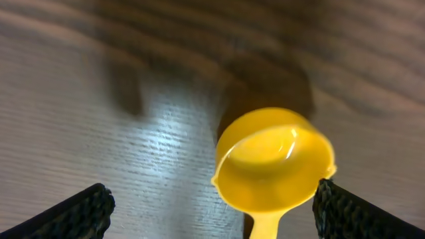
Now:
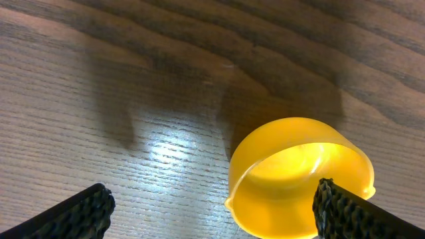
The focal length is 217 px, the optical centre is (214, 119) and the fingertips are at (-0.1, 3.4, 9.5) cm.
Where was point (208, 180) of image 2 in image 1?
[198, 165]
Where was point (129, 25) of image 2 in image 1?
[127, 29]
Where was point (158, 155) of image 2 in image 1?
[154, 142]
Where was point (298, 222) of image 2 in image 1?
[276, 200]
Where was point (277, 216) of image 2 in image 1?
[258, 194]
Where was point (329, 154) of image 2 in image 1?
[301, 140]
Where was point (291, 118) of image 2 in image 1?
[268, 108]
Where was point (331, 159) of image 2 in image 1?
[303, 145]
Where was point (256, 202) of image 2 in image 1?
[239, 182]
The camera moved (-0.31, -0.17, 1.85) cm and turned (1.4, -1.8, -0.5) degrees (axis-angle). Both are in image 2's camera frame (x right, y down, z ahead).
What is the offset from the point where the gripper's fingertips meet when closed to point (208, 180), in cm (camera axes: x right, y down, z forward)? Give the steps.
In image 1: (198, 165)
Lens distortion: small, but the shift is too small to rely on once the turn is undone
Estimated depth ≈ 12.8 cm
Right of the camera = (x - centre x) · depth / focal length = (208 - 214) · 12.8 / 217 = -0.4 cm
Down from the camera = (y - centre y) · depth / focal length = (180 - 119) · 12.8 / 217 = 3.6 cm
Offset = (right, down, depth) - fingertips = (-0.4, 3.6, 12.8) - (-0.1, 3.4, 9.5) = (-0.3, 0.2, 3.3) cm
Between the fingers? no
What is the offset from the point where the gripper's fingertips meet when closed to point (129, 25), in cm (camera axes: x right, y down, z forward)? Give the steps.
In image 1: (127, 29)
Lens distortion: small, but the shift is too small to rely on once the turn is undone
Estimated depth ≈ 9.8 cm
Right of the camera = (x - centre x) · depth / focal length = (129 - 214) · 9.8 / 217 = -3.8 cm
Down from the camera = (y - centre y) · depth / focal length = (25 - 119) · 9.8 / 217 = -4.2 cm
Offset = (right, down, depth) - fingertips = (-3.8, -4.2, 9.8) - (-0.1, 3.4, 9.5) = (-3.7, -7.6, 0.3) cm
Between the fingers? no
